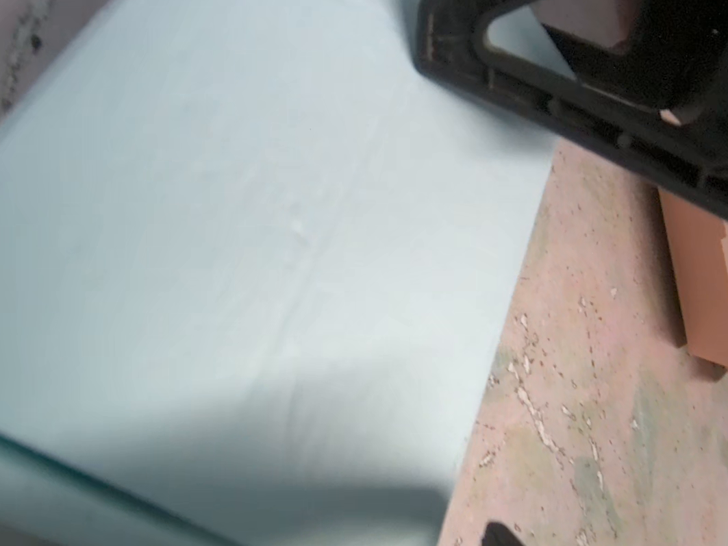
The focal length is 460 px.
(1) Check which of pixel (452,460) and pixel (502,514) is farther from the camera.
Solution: pixel (502,514)
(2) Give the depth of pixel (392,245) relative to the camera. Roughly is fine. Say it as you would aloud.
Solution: four inches
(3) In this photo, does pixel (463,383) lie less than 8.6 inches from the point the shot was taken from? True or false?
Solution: true
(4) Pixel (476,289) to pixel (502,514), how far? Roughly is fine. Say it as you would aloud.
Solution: four inches
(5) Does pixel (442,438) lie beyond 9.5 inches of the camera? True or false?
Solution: false
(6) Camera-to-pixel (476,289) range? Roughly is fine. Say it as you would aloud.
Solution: four inches
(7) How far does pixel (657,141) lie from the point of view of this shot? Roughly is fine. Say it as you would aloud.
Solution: four inches
